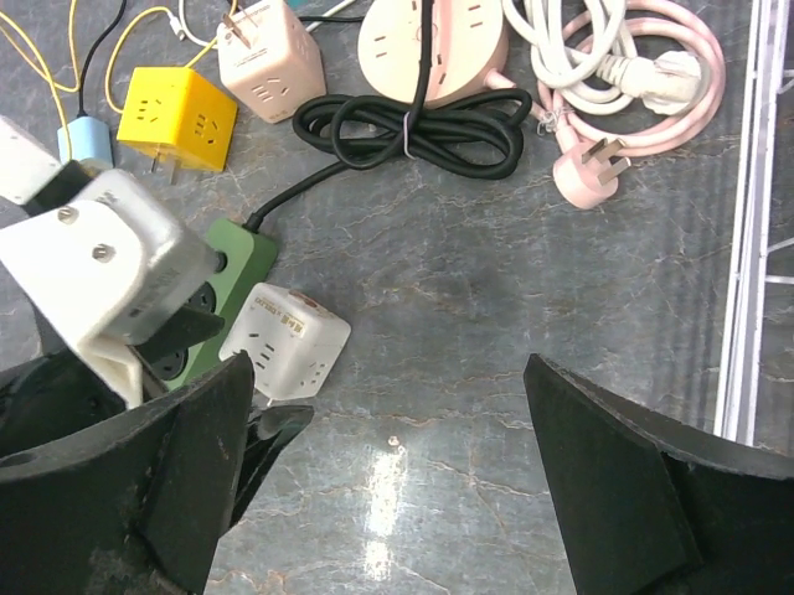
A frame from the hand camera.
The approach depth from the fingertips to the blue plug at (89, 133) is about 0.314 meters.
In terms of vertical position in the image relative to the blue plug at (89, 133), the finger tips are further down.
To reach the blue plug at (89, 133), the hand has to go left.
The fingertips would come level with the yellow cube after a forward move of 0.248 meters.
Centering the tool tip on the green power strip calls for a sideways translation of 0.101 meters to the left.
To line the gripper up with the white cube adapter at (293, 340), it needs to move 0.059 meters to the left.
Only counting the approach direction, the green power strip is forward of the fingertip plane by 0.172 meters.
